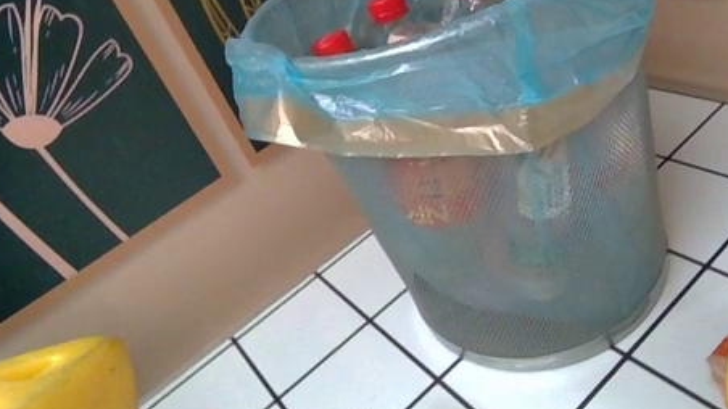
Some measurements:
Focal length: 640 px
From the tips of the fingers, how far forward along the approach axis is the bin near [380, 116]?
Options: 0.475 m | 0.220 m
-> 0.220 m
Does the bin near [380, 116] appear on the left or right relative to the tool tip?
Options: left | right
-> left
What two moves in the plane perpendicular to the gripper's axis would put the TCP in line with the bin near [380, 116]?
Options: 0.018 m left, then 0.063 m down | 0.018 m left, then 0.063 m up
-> 0.018 m left, then 0.063 m down
